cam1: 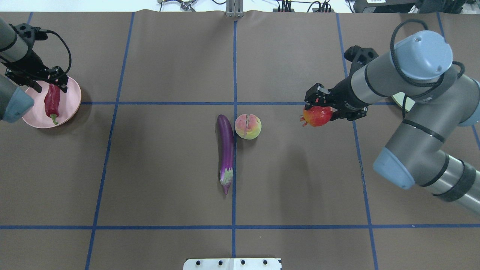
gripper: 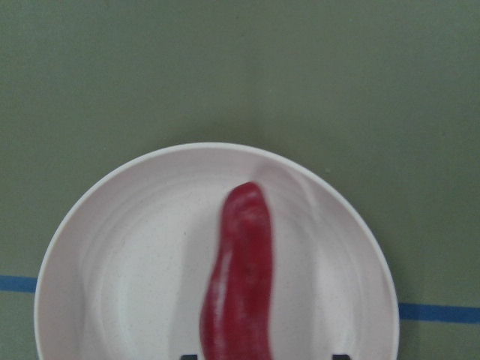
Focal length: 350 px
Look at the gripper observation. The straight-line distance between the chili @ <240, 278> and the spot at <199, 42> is 14 cm.
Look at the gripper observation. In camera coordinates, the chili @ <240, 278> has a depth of 20 cm.
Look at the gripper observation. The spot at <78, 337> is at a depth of 21 cm.
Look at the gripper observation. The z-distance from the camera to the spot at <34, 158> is 22 cm.
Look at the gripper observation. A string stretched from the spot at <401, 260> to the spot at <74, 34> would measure 24 cm.
